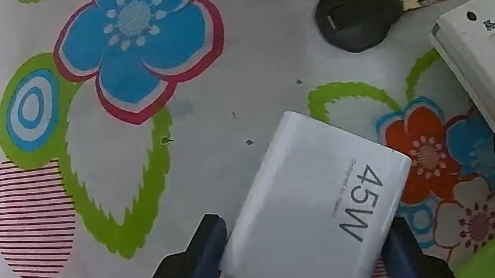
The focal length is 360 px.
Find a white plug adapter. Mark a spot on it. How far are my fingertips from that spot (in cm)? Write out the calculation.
Where the fingertips would meet: pixel (300, 223), depth ≈ 13.1 cm
White plug adapter: pixel (321, 202), depth ≈ 10.6 cm
Ahead = object depth − fingertip depth = 10.6 − 13.1 = -2.5 cm
Right of the fingertips ≈ 0.6 cm
Down from the fingertips ≈ -1.3 cm
Distance = √(ahead² + right² + down²) = √((-2.5)² + 0.6² + (-1.3)²) = 2.9 cm
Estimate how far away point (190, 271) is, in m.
0.08
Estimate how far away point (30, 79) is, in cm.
14.0
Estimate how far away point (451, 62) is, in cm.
12.7
